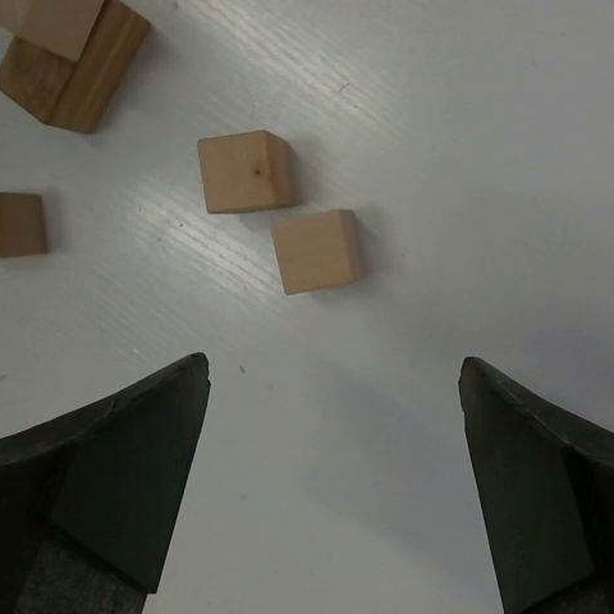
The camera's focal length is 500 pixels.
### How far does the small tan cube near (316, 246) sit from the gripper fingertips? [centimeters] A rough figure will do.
Distance is 7 centimeters.

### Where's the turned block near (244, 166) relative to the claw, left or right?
For the turned block near (244, 166), it's left.

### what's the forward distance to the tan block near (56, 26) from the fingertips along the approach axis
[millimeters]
Estimated 114 millimeters.

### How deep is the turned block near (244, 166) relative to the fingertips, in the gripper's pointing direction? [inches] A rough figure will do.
3 inches along the approach axis.

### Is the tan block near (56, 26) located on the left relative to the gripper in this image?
Yes

